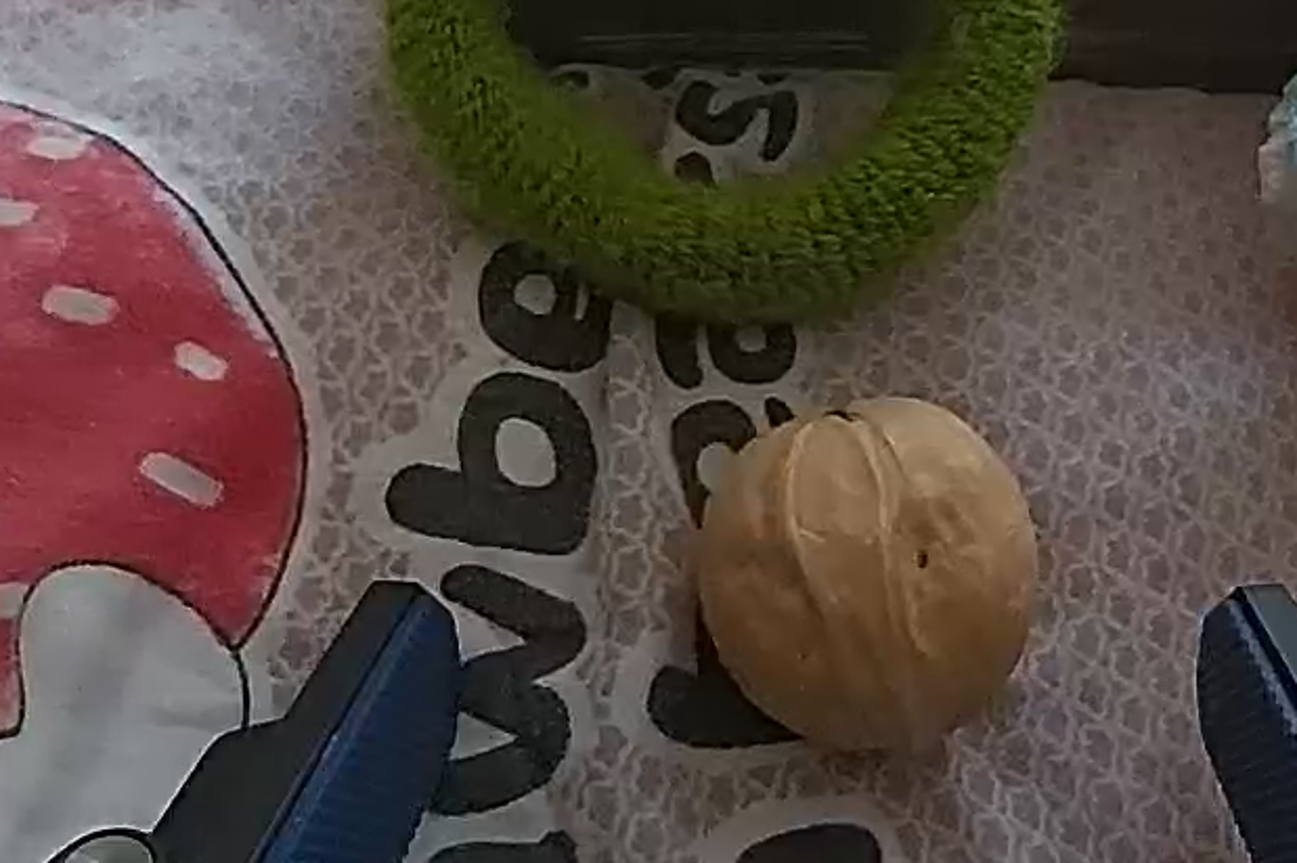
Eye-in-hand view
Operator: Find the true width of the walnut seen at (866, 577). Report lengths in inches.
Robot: About 1.3 in.
